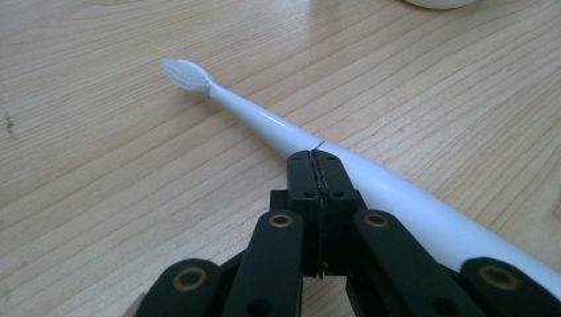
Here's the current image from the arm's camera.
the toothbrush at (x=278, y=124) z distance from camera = 0.119 metres.
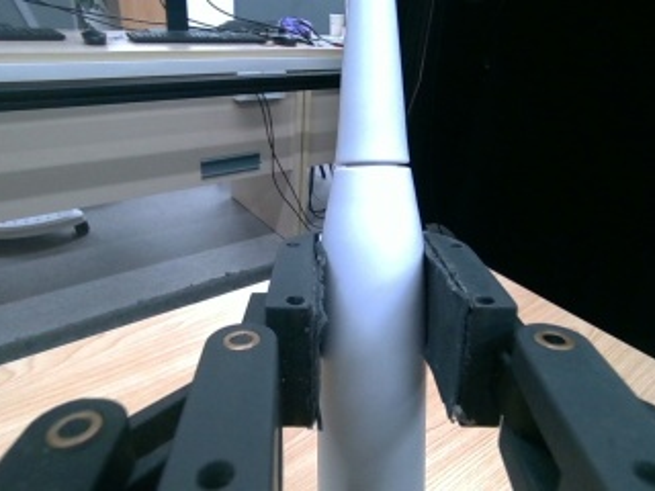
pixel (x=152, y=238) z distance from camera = 1.772 metres.
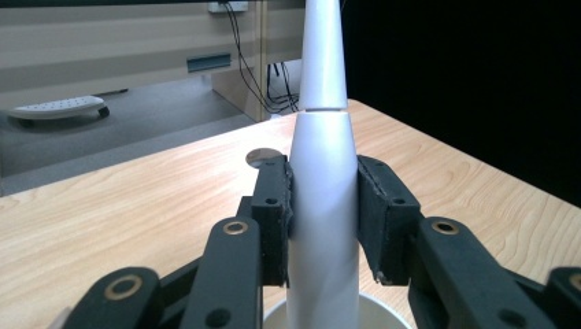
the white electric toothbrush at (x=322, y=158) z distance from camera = 0.091 metres.
